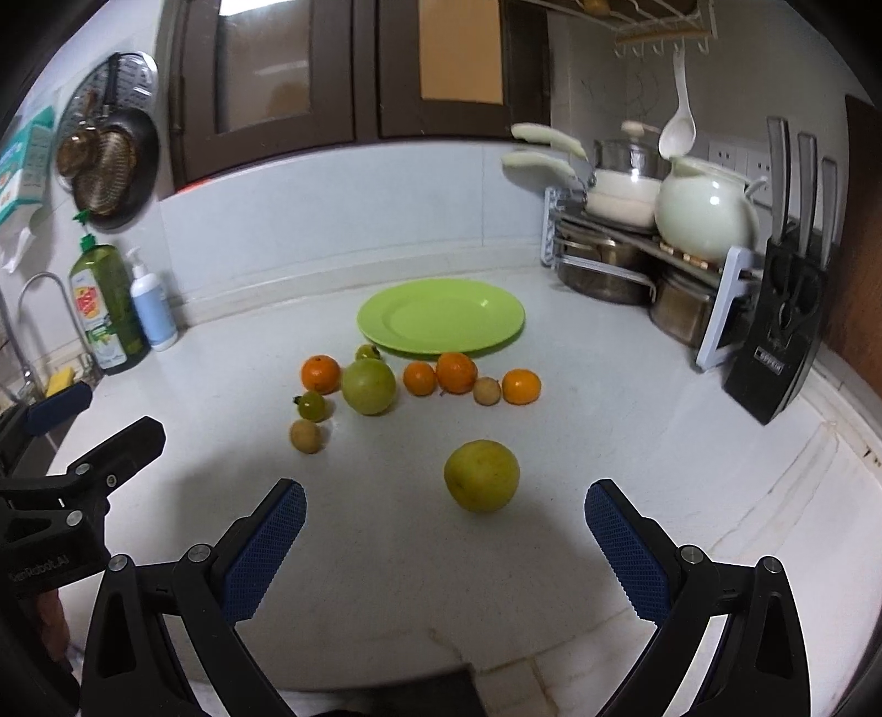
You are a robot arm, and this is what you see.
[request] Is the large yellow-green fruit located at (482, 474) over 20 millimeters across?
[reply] yes
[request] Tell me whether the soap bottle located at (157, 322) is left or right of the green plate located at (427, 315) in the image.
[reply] left
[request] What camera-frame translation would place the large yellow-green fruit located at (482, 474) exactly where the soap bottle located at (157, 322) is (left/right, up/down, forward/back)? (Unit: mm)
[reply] left: 497 millimeters, up: 151 millimeters, forward: 201 millimeters
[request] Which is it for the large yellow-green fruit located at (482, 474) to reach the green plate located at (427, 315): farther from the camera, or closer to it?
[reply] farther
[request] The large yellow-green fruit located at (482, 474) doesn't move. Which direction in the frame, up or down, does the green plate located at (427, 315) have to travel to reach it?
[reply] down
